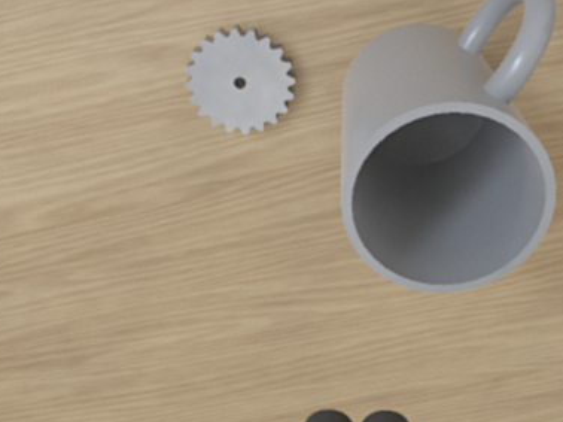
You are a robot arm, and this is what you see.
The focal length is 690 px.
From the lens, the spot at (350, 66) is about 29cm away.
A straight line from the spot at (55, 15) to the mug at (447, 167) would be 17cm long.
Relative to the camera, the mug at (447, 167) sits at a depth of 29cm.
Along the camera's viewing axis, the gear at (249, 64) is 28cm out.
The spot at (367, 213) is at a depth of 24cm.
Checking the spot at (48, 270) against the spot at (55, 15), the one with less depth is the spot at (55, 15).
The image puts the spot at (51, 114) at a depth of 31cm.
